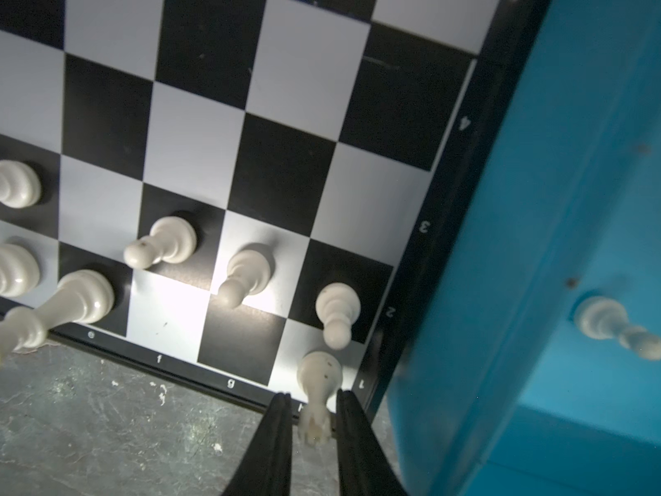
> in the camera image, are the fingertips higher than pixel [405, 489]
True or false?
true
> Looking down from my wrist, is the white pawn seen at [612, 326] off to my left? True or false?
false
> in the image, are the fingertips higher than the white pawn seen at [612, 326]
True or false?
false
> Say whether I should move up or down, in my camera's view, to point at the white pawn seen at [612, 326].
up
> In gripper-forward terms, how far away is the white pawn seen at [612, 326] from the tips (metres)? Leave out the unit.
0.015
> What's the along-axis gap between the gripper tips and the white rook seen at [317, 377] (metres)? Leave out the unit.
0.009
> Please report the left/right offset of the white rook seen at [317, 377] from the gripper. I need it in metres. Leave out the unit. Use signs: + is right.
0.003
